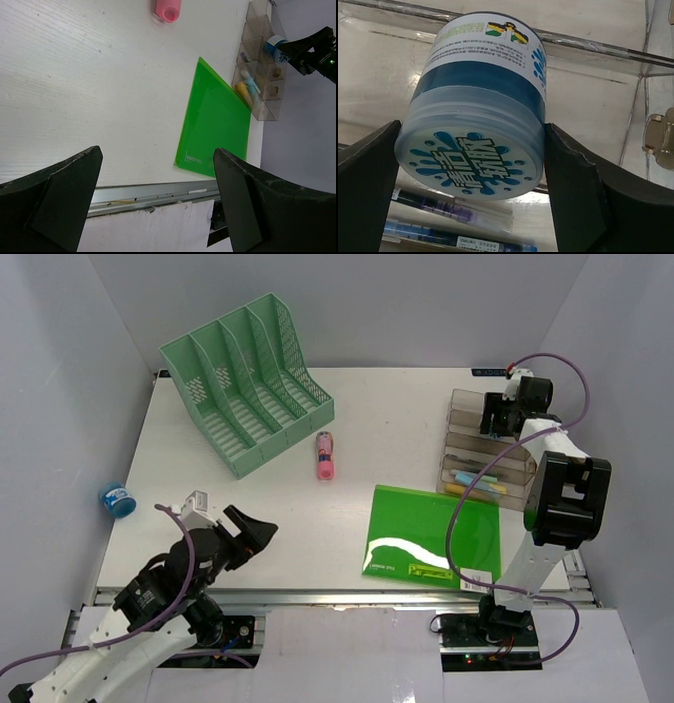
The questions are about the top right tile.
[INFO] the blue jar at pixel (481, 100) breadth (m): 0.057
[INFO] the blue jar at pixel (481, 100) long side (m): 0.092
